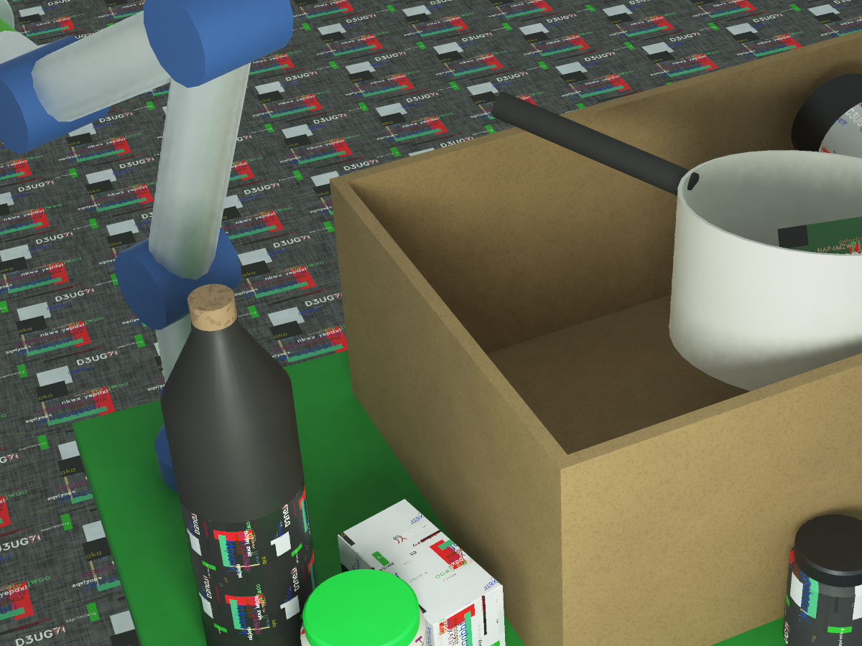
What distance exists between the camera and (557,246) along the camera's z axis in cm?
151.7

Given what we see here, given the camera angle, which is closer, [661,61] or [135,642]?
[135,642]

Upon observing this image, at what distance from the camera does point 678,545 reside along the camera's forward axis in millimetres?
1181

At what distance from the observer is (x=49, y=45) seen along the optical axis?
127.7cm

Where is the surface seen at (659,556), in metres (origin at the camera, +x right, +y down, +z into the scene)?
(0.156, 0.160, 1.179)

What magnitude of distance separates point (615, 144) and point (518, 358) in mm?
283

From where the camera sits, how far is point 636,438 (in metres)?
1.112

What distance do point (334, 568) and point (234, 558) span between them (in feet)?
0.568

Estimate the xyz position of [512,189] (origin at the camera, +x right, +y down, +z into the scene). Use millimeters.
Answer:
(69, -113, 1462)

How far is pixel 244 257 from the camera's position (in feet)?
11.095

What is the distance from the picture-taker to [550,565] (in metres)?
1.164

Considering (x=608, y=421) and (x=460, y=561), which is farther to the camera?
(x=608, y=421)

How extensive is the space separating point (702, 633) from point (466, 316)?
0.391 meters

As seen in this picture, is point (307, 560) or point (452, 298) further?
point (452, 298)

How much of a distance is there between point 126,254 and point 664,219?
50.8 centimetres

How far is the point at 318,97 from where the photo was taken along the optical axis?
12.751ft

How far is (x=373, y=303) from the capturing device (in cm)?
137.8
